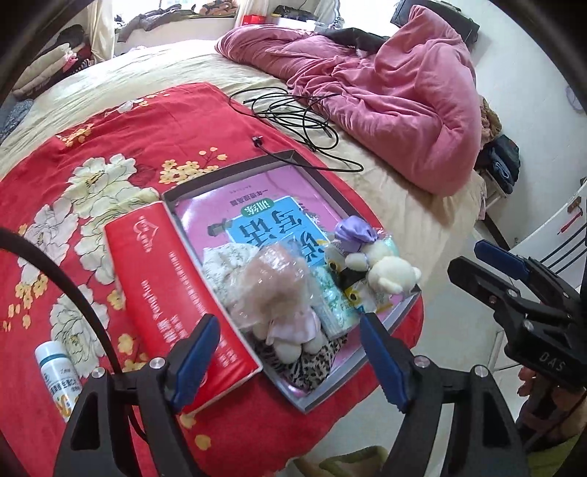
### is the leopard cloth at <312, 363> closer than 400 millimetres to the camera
yes

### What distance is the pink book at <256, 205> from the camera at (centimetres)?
roughly 31 centimetres

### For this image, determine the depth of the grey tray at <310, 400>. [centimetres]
roughly 19 centimetres

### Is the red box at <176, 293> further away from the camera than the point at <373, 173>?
no

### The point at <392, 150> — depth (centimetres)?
roughly 43 centimetres

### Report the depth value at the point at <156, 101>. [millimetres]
roughly 379 millimetres

